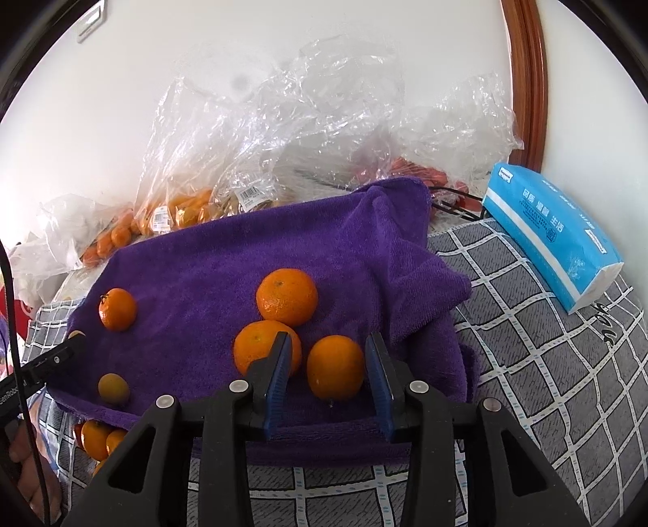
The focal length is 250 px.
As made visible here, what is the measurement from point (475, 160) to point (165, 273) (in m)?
0.428

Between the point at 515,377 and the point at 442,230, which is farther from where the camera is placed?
the point at 442,230

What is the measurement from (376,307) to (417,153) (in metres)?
0.240

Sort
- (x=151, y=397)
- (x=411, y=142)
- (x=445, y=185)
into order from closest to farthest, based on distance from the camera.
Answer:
(x=151, y=397), (x=445, y=185), (x=411, y=142)

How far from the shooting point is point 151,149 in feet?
0.862

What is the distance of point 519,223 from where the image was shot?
7.09 inches

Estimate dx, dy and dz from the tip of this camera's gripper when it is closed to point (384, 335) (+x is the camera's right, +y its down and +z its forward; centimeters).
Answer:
(3.3, 0.0, 2.0)

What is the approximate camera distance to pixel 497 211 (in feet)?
0.687

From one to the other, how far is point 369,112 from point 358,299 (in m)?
0.171

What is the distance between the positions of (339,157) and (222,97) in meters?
0.186

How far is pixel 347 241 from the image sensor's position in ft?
0.730

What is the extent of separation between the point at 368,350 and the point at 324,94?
227 millimetres

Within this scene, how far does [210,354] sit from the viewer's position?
0.157 meters

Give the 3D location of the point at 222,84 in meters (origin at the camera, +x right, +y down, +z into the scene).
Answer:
(-0.162, -0.289, 0.269)

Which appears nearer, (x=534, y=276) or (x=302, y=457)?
(x=302, y=457)

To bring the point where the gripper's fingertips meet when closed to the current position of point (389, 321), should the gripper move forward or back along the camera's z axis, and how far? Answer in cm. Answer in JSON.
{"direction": "forward", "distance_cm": 2.3}

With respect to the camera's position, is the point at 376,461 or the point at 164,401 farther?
the point at 376,461

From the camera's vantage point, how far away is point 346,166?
0.835 ft

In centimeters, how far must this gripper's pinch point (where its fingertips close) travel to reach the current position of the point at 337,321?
3.8

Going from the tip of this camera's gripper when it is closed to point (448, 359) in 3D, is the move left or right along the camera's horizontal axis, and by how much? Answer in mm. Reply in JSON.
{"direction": "right", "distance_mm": 57}

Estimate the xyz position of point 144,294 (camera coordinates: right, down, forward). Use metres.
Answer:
(-0.198, 0.020, 0.214)

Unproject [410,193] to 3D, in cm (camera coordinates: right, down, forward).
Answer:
(8.1, -8.2, 22.9)

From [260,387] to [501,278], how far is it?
191mm

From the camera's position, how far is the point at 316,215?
0.236 meters

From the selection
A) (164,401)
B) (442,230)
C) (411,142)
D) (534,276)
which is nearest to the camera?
(164,401)

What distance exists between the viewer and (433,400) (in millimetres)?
67

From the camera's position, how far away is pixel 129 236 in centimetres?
32.9
